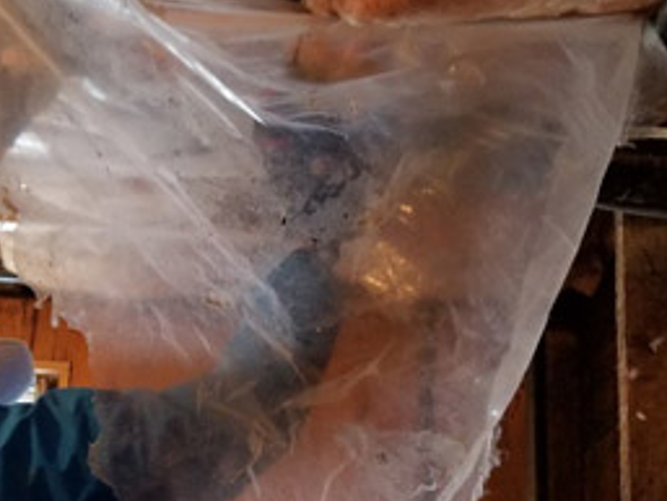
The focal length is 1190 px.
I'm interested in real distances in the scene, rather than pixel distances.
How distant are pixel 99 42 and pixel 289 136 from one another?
0.69ft

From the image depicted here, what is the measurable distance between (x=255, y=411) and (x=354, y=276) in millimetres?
159

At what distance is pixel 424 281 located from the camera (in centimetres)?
113

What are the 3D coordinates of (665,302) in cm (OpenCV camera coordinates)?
(41, 6, 152)

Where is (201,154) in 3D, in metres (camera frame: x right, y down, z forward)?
(-0.13, -0.09, 1.15)

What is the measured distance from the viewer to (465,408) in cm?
109

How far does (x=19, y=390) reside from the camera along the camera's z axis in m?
1.22

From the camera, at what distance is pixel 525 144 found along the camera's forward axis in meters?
1.17

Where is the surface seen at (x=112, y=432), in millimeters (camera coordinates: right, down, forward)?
(-193, 159, 1026)

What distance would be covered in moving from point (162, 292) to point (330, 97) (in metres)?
0.26

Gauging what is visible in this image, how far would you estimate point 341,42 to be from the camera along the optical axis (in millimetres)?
1248

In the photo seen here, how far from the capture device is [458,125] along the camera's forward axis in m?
1.19

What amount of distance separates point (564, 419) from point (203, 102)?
120 cm

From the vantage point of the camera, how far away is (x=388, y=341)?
1116 millimetres

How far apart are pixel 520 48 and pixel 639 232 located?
0.45 meters

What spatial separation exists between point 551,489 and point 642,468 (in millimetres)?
649

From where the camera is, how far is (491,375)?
1098 mm

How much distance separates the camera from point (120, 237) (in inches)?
46.1
